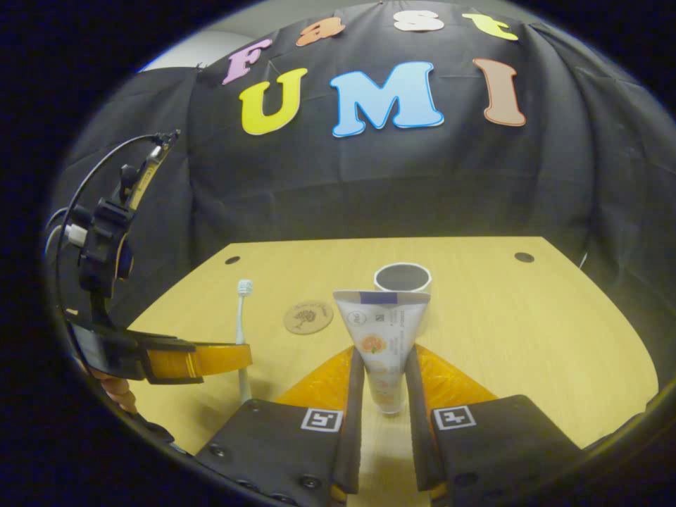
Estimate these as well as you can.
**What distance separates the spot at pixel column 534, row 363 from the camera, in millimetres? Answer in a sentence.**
The camera sees the spot at pixel column 534, row 363 at a depth of 172 millimetres.

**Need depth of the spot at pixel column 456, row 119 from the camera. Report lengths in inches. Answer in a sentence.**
The z-distance from the camera to the spot at pixel column 456, row 119 is 19.4 inches.

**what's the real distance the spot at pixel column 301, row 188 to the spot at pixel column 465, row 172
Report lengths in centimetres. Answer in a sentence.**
The actual distance between the spot at pixel column 301, row 188 and the spot at pixel column 465, row 172 is close to 53.5 centimetres.

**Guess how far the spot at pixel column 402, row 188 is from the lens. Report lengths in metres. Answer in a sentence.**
From the lens, the spot at pixel column 402, row 188 is about 0.633 metres away.

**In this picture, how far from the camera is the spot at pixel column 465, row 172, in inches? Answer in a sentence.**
Seen from the camera, the spot at pixel column 465, row 172 lies at a depth of 21.8 inches.

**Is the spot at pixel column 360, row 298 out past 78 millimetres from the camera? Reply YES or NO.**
YES.

